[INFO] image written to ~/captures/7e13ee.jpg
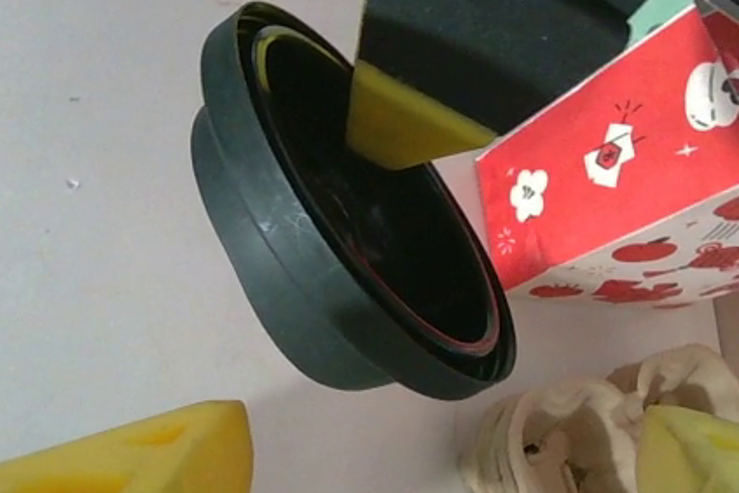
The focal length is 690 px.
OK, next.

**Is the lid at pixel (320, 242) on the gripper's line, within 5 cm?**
yes

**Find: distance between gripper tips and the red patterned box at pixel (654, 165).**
approx. 32.1 cm

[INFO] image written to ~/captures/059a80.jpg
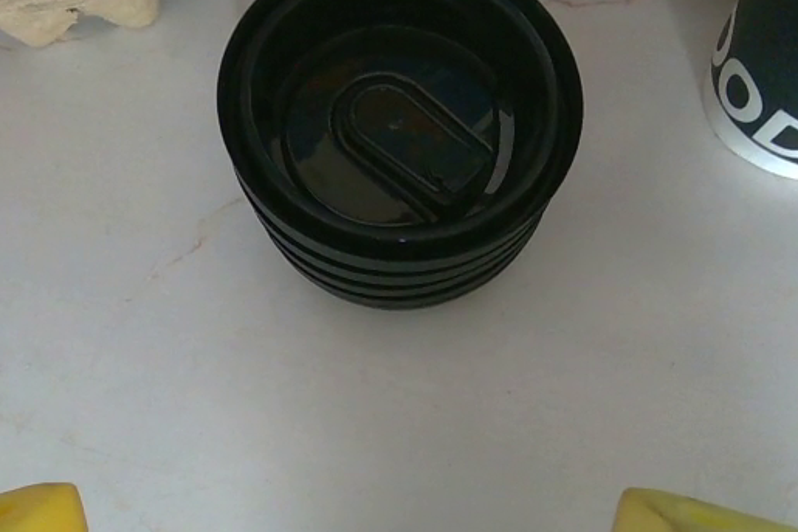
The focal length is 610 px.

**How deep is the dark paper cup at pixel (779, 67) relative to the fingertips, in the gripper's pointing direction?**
approx. 10.6 cm

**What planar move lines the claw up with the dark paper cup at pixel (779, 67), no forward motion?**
11.6 cm right; 5.5 cm up

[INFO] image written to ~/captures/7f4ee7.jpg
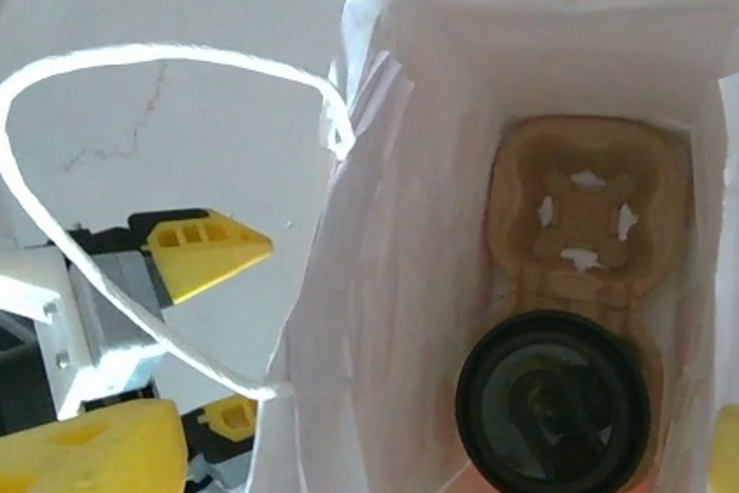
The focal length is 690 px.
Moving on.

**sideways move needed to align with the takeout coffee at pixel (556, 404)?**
4.9 cm right

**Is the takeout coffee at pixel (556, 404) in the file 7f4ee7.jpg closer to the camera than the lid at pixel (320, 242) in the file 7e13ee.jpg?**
no

